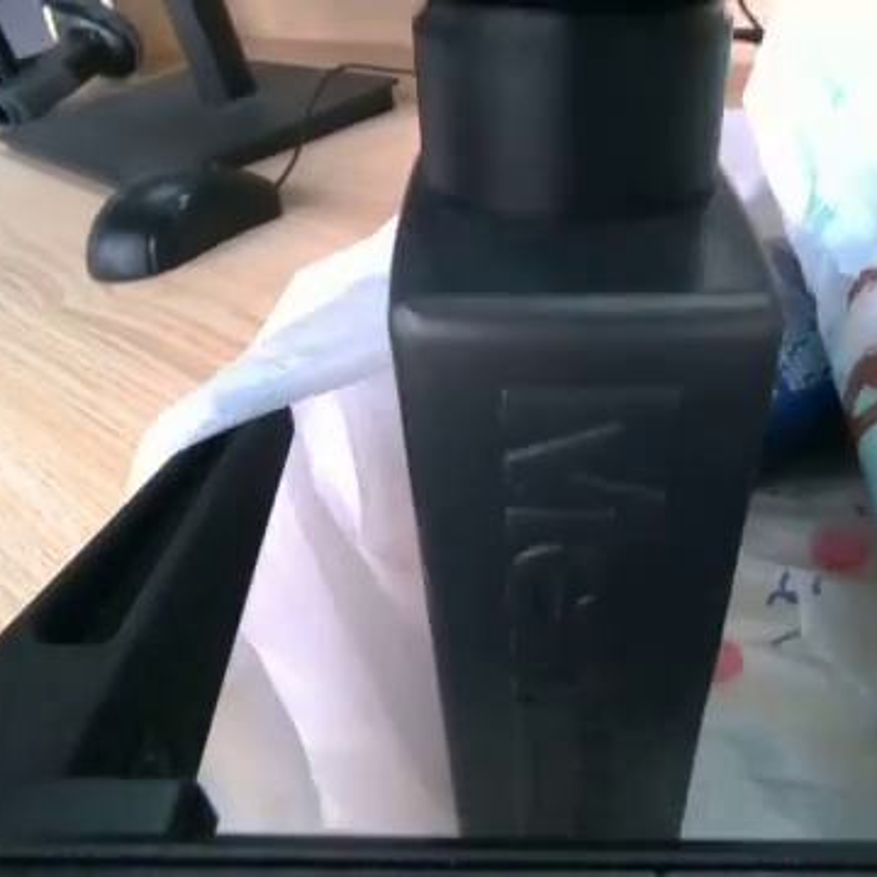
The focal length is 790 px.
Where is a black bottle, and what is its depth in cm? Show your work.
Pixel: (588, 325)
Opposite edges: (403, 419), (763, 419)
Size in pixels = 763 − 403 = 360 px
True size ≈ 3.3 cm
Distance from the camera = focal length × true size ÷ size in pixels = 790 × 3.3 ÷ 360 = 7.2 cm
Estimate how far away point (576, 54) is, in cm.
6.6
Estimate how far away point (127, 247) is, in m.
0.34
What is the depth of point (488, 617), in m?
0.09
